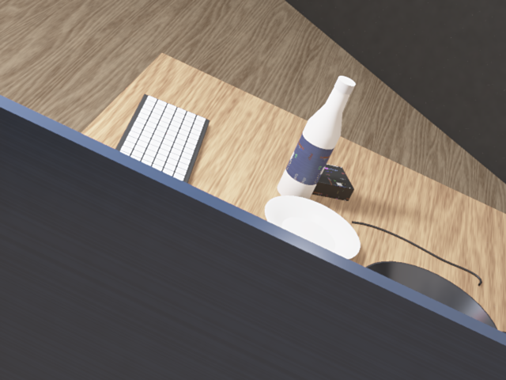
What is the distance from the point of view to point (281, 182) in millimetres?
1716

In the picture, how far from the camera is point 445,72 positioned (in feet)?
14.059

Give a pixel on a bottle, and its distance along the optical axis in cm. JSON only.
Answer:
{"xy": [316, 144], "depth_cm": 165.2}

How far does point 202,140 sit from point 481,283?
546 millimetres

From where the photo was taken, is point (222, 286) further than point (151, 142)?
No

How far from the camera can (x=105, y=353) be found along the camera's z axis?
99.9 centimetres

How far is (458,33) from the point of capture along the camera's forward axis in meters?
4.221

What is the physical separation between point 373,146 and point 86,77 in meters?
1.168

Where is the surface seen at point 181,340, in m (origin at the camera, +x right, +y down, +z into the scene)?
(-0.070, 0.148, 0.971)

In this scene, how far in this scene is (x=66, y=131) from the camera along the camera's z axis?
0.911 m

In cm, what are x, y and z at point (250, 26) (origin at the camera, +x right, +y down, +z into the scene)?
(-1.3, -74.2, 449.4)

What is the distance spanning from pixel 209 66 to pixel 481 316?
255.8cm

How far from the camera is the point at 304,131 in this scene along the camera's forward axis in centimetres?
166.6

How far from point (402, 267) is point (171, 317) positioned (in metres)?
0.699

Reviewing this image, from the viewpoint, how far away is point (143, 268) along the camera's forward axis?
944mm

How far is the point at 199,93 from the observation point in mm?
1928

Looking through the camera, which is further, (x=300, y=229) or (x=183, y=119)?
(x=183, y=119)

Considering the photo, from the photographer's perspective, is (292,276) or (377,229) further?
(377,229)
